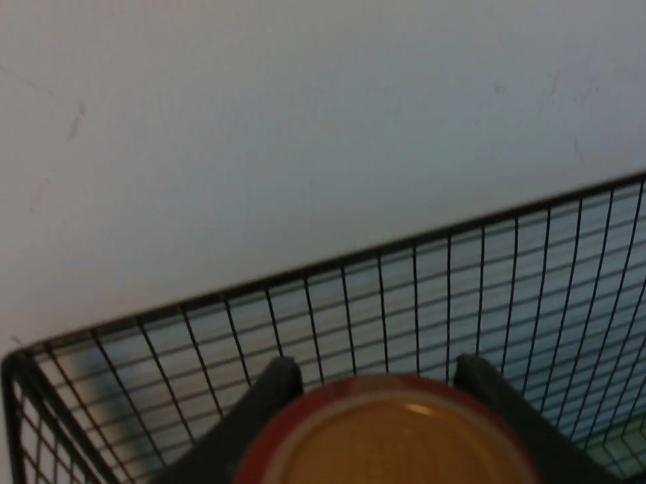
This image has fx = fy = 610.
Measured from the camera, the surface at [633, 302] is 310 mm away.
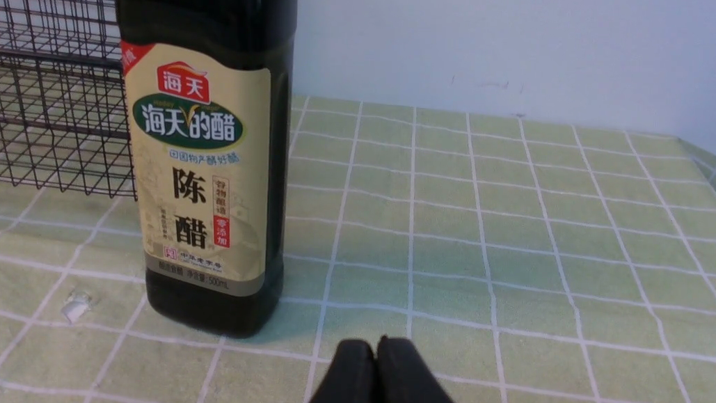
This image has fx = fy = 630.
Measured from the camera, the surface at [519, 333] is 361 mm away.
